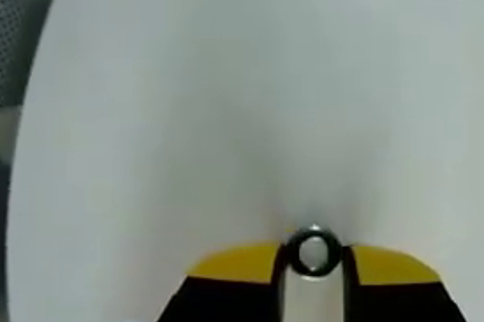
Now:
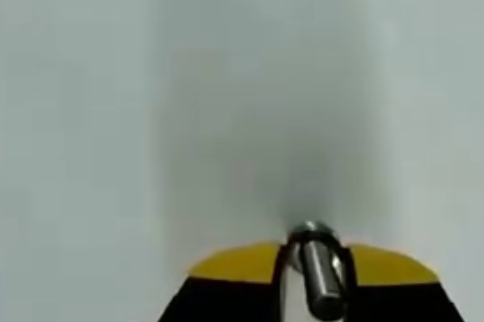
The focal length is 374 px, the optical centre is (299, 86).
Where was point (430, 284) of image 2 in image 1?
on the gripper
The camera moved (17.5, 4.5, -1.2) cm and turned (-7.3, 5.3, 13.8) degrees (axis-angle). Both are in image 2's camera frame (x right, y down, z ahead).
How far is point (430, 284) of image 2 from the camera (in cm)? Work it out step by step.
Match in image 1: it moves with the camera, so can't triangulate
Depth by eye ~ 8.1 cm
